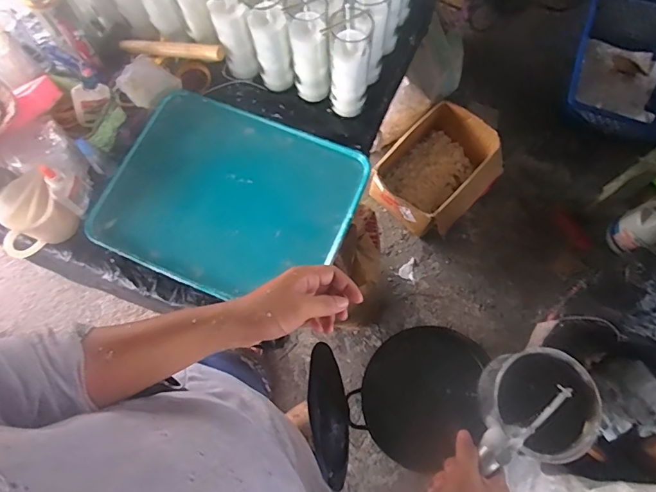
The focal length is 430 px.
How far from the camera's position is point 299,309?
1.419ft

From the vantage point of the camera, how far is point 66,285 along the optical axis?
1.43 metres

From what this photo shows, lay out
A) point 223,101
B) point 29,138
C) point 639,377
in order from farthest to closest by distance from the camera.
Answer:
1. point 639,377
2. point 223,101
3. point 29,138

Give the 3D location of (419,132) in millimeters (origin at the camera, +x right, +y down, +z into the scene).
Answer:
(301, -373, 1403)

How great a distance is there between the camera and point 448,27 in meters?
1.43

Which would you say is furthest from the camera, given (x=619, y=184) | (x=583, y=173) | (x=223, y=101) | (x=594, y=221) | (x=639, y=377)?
(x=583, y=173)

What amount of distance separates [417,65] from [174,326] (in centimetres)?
125.7

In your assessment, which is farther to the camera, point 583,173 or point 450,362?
point 583,173

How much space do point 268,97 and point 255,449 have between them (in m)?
0.67

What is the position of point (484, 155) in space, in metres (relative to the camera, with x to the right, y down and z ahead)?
(0.512, -0.296, 1.395)

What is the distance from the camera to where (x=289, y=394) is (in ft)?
4.36

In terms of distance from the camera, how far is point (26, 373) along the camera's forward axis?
351 millimetres

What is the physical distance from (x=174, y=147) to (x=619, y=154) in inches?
58.70

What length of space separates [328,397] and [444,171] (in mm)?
872

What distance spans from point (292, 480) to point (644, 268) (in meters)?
1.04

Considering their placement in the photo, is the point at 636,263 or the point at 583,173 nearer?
the point at 636,263

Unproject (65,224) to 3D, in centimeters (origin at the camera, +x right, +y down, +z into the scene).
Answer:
(-46.2, -3.8, 75.1)

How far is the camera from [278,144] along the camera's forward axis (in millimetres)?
810

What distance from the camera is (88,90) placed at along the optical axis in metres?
0.74

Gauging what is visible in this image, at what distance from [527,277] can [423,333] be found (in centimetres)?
55.8

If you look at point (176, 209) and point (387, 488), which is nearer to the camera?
point (176, 209)

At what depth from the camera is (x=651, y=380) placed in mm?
1018

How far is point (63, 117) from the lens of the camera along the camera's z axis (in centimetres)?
81.7
